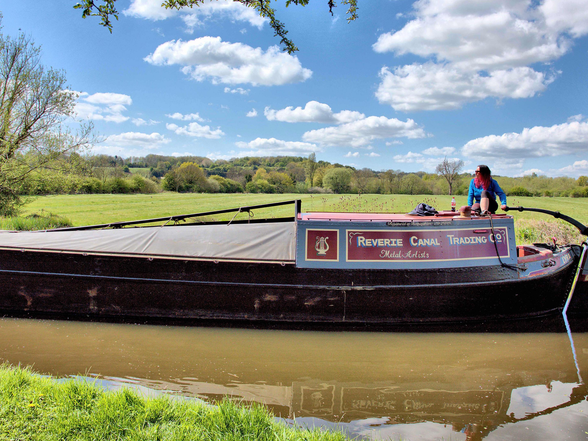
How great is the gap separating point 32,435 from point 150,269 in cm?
306

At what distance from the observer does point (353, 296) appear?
17.8 ft

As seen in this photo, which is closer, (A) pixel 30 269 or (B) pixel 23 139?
(A) pixel 30 269

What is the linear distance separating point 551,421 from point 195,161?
8107 centimetres

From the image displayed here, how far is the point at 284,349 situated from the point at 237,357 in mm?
619

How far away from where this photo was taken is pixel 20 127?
16.9 m

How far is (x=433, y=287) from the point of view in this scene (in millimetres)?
5398

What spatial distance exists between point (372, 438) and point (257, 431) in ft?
3.16

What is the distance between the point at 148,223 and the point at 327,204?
32.2ft

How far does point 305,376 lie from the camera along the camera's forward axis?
417 centimetres

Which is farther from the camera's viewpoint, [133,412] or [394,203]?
[394,203]

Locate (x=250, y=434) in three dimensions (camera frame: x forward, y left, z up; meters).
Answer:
(2.72, 0.31, -1.51)

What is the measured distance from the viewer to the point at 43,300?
19.2 ft

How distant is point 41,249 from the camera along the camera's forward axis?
5.80 metres

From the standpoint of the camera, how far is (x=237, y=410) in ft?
9.78

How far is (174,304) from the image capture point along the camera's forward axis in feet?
18.4

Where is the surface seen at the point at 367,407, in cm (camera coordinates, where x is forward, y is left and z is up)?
(361, -70, -177)

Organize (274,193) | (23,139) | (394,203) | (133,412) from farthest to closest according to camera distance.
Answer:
1. (274,193)
2. (394,203)
3. (23,139)
4. (133,412)

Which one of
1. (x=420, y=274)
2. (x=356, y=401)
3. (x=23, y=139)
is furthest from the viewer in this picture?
(x=23, y=139)

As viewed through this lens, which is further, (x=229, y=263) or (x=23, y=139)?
(x=23, y=139)

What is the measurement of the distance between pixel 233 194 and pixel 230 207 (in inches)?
624

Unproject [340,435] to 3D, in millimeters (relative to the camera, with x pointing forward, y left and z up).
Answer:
(2793, -344, -1574)

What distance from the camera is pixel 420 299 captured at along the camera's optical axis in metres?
5.43
